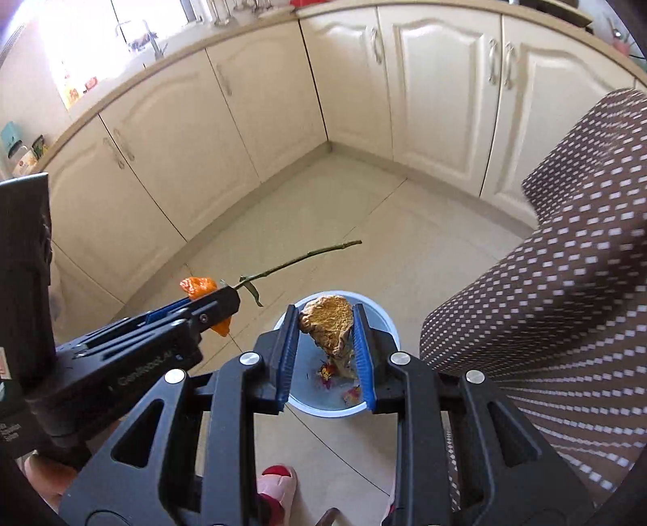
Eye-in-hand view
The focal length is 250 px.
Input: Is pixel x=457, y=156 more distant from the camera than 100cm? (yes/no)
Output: No
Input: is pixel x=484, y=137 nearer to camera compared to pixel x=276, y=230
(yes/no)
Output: Yes
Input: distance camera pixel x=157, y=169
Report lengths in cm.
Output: About 72.3cm.
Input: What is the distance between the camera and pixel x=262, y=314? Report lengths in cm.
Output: Its depth is about 79.2cm.
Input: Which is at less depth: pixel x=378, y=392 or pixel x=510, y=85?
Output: It's pixel x=378, y=392.
